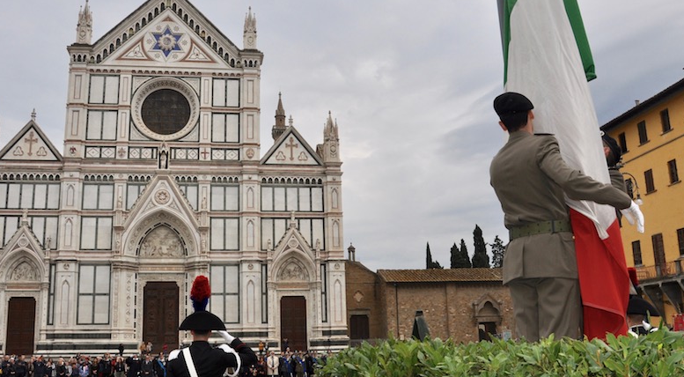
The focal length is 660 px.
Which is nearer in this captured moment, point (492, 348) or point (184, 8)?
point (492, 348)

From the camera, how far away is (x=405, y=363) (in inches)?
164

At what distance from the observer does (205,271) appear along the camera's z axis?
33.0 m

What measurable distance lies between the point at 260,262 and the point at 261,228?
6.02ft

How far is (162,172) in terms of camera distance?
3363 cm

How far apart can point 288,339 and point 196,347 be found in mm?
28465

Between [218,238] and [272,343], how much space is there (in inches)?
238

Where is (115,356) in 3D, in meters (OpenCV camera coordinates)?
(-10.40, 7.71, 29.70)

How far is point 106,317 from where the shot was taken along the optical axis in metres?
31.9

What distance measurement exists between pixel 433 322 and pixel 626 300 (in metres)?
32.7

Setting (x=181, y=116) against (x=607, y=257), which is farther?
(x=181, y=116)

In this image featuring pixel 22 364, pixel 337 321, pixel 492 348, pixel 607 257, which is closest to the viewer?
pixel 492 348

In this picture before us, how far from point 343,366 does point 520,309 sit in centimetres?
154

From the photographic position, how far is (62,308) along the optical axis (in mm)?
31530

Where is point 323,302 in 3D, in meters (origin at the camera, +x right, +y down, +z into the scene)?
(-0.97, 5.90, 33.92)

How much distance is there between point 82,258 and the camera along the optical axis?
1274 inches

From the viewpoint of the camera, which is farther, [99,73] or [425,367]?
[99,73]

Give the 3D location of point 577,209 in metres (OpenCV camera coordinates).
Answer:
(1.65, 0.15, 4.69)

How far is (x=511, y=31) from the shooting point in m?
5.57

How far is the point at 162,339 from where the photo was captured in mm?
32431

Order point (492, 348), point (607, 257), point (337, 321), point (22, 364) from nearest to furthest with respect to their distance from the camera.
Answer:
1. point (492, 348)
2. point (607, 257)
3. point (22, 364)
4. point (337, 321)

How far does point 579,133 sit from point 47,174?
32.8m

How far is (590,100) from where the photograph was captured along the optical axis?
17.5 feet
